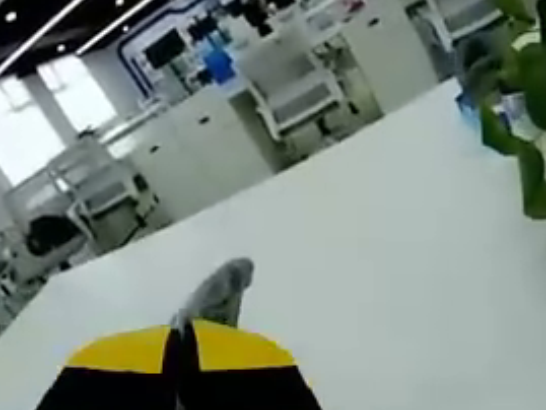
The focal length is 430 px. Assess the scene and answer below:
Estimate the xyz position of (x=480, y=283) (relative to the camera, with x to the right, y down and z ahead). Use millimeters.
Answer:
(212, 85, 396)

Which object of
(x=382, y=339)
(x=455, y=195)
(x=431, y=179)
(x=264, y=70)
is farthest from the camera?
(x=264, y=70)

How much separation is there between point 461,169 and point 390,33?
201.2 cm

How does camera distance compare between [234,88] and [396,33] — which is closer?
[396,33]

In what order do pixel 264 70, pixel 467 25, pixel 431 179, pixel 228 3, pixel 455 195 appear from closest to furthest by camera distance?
pixel 455 195
pixel 431 179
pixel 467 25
pixel 264 70
pixel 228 3

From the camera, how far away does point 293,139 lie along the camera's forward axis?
304.4cm

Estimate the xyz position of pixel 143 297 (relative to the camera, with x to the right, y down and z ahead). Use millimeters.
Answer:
(-233, 177, 763)

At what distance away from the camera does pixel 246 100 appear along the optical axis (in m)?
2.756

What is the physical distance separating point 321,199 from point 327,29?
2052 mm

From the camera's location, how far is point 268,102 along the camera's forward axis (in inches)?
100.74

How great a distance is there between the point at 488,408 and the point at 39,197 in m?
3.110

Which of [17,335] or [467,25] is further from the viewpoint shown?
[467,25]

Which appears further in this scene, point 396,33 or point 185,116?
point 185,116

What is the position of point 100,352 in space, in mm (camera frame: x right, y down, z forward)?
(-37, 35, 89)

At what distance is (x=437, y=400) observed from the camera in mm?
316

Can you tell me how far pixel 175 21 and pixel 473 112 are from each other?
475.4 centimetres

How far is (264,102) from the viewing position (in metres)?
2.572

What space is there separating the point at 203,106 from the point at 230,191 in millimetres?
580

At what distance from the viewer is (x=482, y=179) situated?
52.3 cm

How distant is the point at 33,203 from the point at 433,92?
111.78 inches

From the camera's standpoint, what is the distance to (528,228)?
0.406 m

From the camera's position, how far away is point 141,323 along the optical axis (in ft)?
2.231

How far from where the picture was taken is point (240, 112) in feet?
8.646
